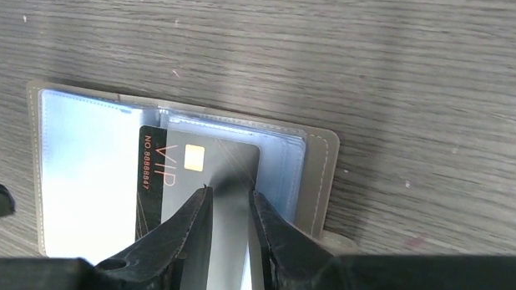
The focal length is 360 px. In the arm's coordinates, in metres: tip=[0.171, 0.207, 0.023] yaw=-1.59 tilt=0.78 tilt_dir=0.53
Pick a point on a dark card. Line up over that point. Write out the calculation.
Dark card: pixel (189, 161)
Where the gripper would land: (233, 195)
Gap right in the picture ≈ -0.020 m
Gap up in the picture ≈ 0.013 m
Picture right, in the arm's axes = (cos(yaw), sin(yaw)) = (cos(-1.59), sin(-1.59)) = (-0.019, -1.000)
Picture up, in the arm's axes = (-sin(yaw), cos(yaw)) = (1.000, -0.019)
Move = gap right * picture right + gap up * picture up = -0.020 * (-0.019, -1.000) + 0.013 * (1.000, -0.019) = (0.013, 0.020) m
Target = tip + move = (0.171, 0.207) + (0.013, 0.020) = (0.184, 0.227) m
Length of the move = sqrt(0.013^2 + 0.020^2) = 0.024 m
Lined up before moving (within 0.02 m)? 0.024 >= 0.02, so no
